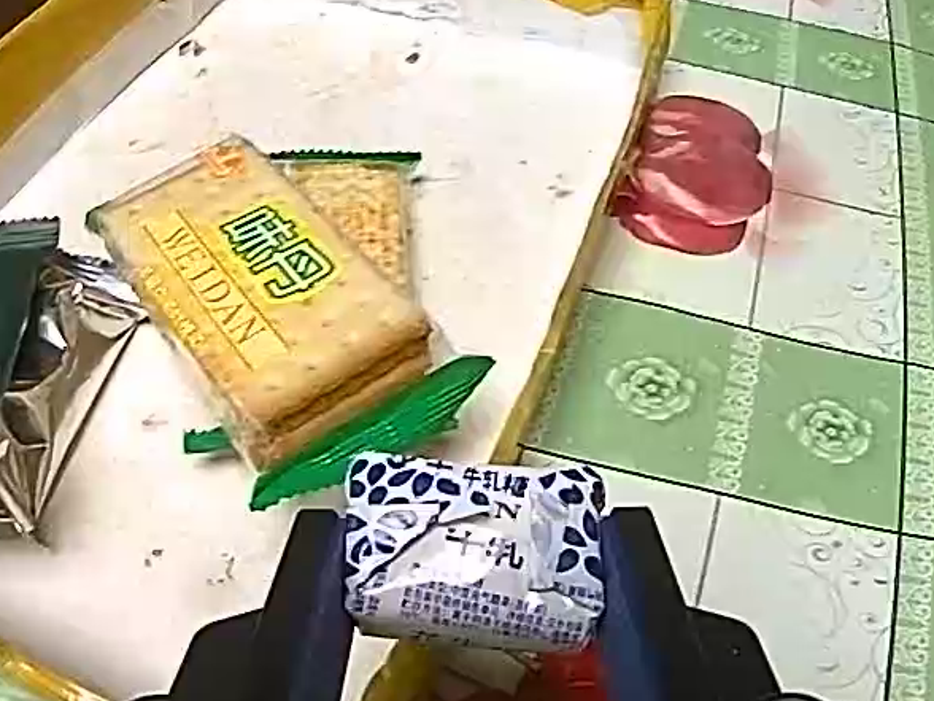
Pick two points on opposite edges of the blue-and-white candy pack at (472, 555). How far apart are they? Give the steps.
Real span ~ 2.3 cm
Edges: (465, 647), (479, 466)
Apparent span = sqrt((479 - 465)**2 + (647 - 466)**2) = 182 px
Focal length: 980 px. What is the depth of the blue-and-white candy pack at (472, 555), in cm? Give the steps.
Distance = focal length * real span / apparent span = 980 * 2.3 / 182 = 12.4 cm
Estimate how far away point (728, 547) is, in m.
0.216
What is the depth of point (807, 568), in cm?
21.1
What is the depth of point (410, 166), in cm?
29.4
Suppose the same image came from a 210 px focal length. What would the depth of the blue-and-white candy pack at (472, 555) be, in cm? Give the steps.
Distance = focal length * real span / apparent span = 210 * 2.3 / 182 = 2.7 cm
